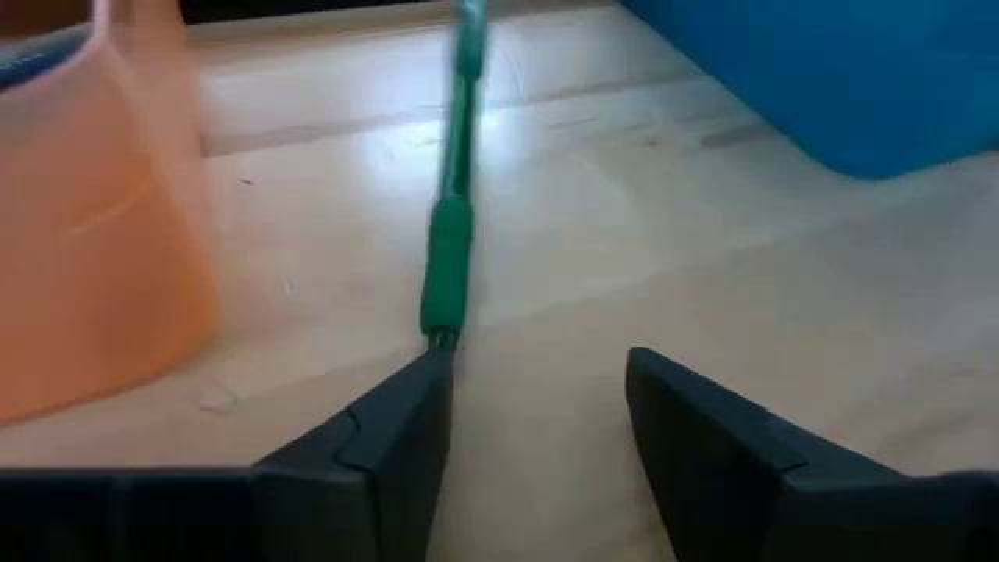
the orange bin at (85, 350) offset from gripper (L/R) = Left 91 millimeters.
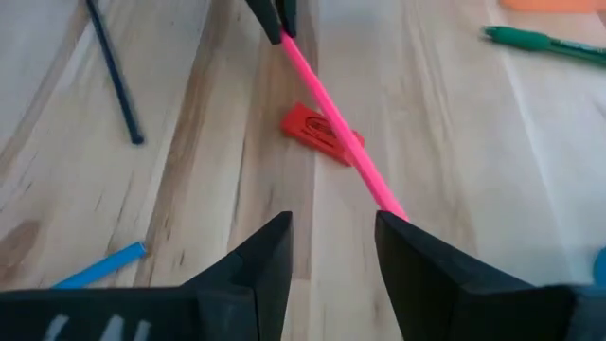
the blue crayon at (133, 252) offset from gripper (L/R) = Left 99 millimeters.
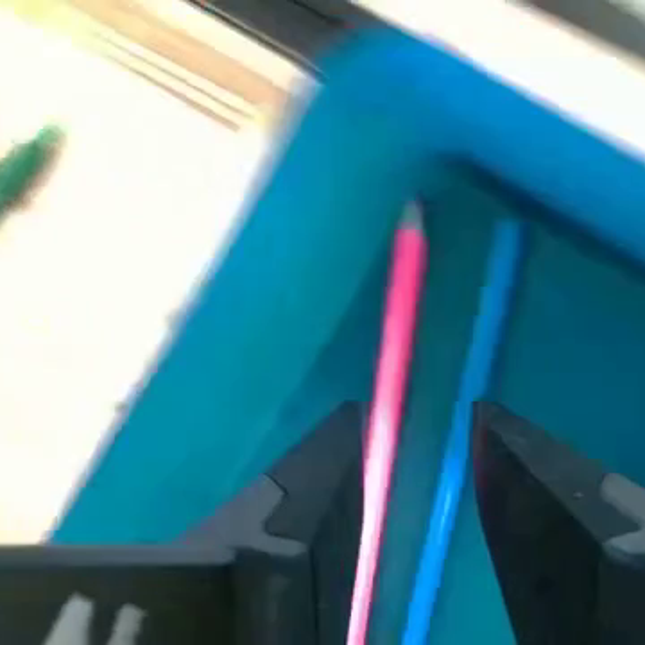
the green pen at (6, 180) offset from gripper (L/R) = Left 141 millimeters.
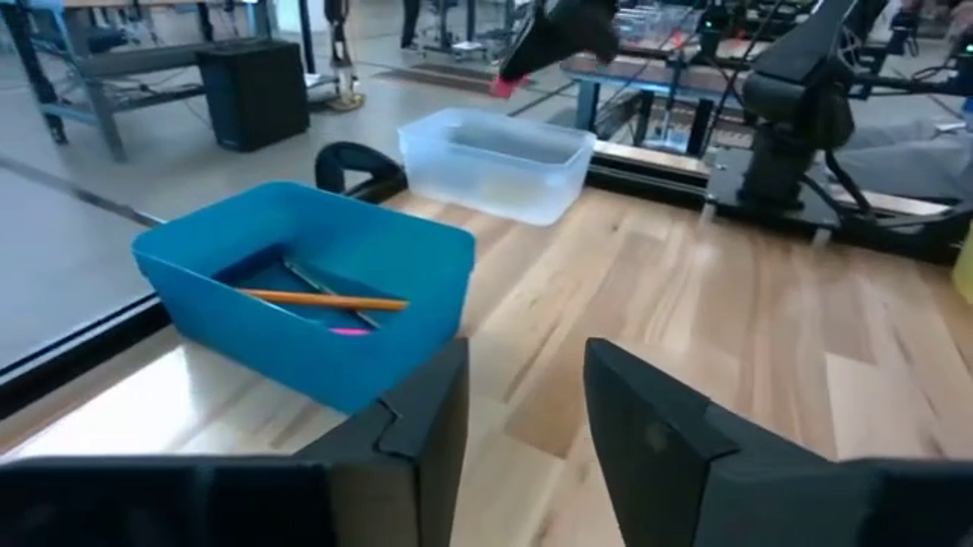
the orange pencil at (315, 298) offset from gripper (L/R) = Left 133 millimeters.
